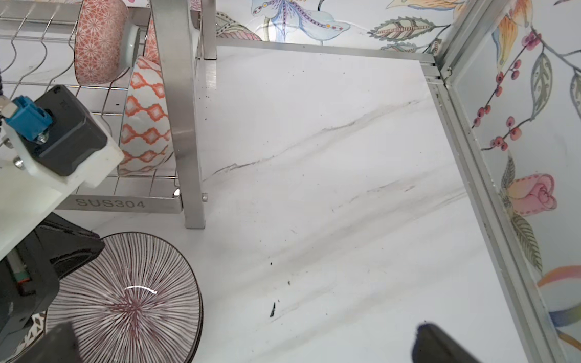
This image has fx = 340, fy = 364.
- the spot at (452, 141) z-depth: 0.51 metres
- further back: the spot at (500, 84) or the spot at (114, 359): The spot at (500, 84)
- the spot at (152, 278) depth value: 0.29 metres
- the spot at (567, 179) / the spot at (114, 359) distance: 0.49 metres
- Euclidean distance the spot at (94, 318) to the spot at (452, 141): 0.48 metres
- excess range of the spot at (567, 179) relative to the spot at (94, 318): 0.16 metres
